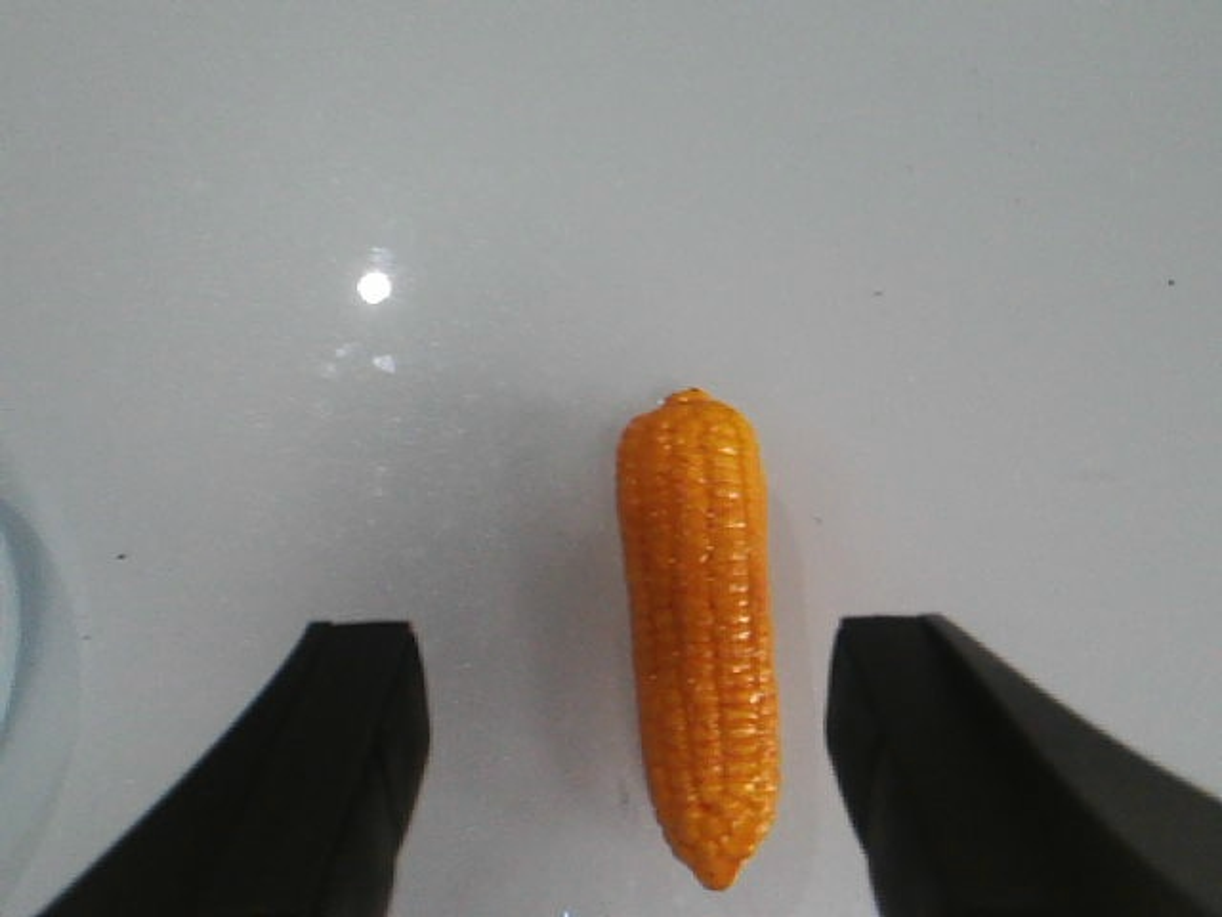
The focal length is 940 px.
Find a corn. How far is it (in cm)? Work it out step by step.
Location: (694, 505)
Edges: (634, 644), (770, 636)
Size in the image = sqrt((770 - 634)**2 + (644 - 636)**2) = 136 px
Physical size ~ 3.8 cm
Depth = focal length * physical size / size in the image = 940 * 3.8 / 136 = 26.3 cm
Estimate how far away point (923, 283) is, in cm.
33.3
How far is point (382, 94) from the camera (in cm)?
37.0
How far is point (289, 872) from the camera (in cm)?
7.4
